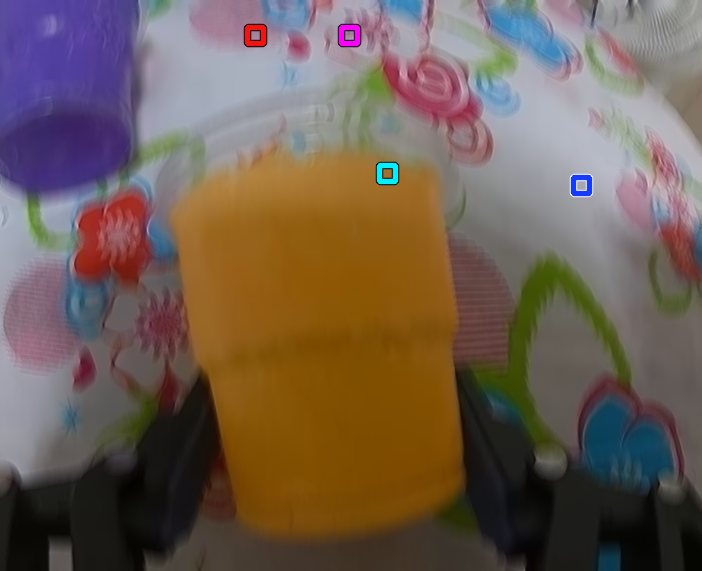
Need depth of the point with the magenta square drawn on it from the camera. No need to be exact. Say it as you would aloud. twenty-two centimetres
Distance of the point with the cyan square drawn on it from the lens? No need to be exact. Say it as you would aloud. nine centimetres
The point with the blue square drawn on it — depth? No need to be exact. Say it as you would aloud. twenty centimetres
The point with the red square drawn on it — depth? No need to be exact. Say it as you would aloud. twenty-one centimetres
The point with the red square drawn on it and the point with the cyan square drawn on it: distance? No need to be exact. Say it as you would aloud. seventeen centimetres
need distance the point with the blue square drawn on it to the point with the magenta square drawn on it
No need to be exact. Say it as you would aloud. fifteen centimetres
